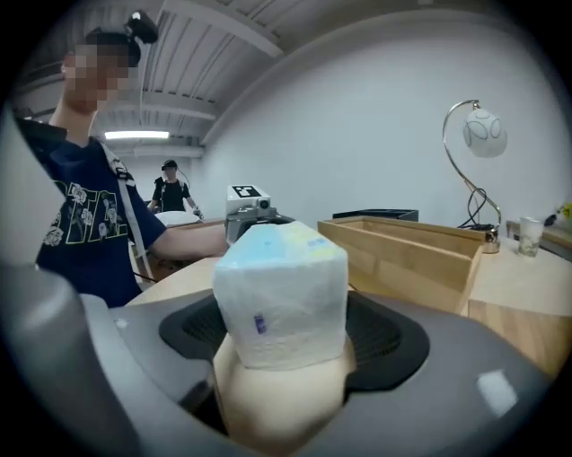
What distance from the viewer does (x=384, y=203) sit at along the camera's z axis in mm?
726

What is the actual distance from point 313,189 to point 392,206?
0.577 meters

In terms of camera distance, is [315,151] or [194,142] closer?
[315,151]

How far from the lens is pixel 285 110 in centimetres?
102.6

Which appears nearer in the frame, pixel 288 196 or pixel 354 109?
pixel 354 109

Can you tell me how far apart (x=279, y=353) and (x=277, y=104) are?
164.4cm

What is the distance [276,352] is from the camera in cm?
6.4

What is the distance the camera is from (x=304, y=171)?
3.458 feet

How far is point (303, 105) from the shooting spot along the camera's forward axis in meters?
0.896

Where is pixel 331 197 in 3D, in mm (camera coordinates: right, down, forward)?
(337, -224, 957)

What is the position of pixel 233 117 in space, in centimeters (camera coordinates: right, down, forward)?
(-75.0, -160.5, 155.7)

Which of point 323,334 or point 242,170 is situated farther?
point 242,170

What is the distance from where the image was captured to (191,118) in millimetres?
1655

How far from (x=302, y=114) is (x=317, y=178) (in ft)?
1.896

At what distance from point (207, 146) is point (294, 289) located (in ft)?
10.501

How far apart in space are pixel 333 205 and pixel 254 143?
115.0 cm

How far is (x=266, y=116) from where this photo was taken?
1185mm

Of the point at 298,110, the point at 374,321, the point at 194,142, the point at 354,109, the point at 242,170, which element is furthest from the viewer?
the point at 194,142

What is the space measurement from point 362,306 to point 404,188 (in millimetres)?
907

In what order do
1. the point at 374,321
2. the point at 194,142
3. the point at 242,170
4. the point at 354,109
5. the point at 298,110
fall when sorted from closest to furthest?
the point at 374,321 < the point at 354,109 < the point at 298,110 < the point at 242,170 < the point at 194,142

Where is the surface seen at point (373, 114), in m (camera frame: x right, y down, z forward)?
(0.552, -0.720, 0.617)

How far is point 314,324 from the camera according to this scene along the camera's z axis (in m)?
0.062

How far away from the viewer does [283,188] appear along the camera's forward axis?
4.077 ft
